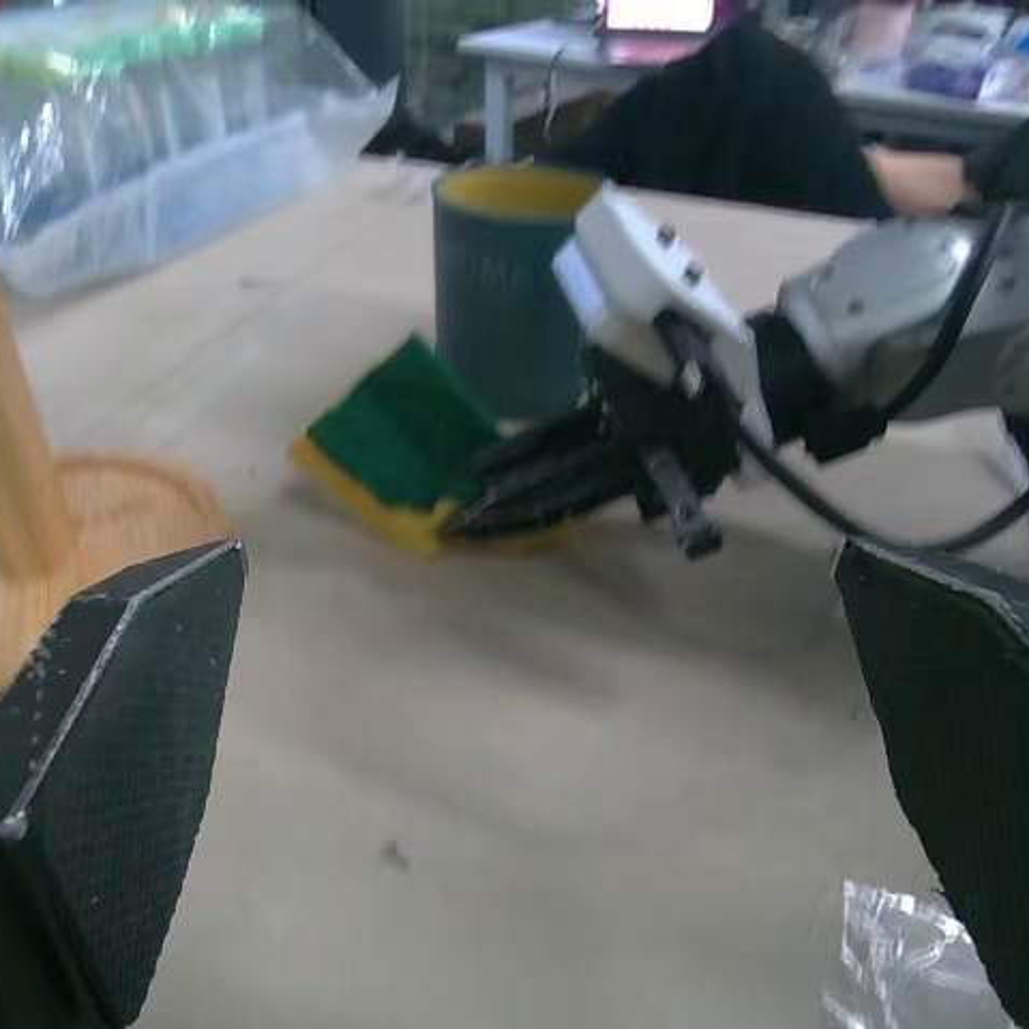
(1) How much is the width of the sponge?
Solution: 6.5 cm
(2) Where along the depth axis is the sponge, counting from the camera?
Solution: 32.4 cm
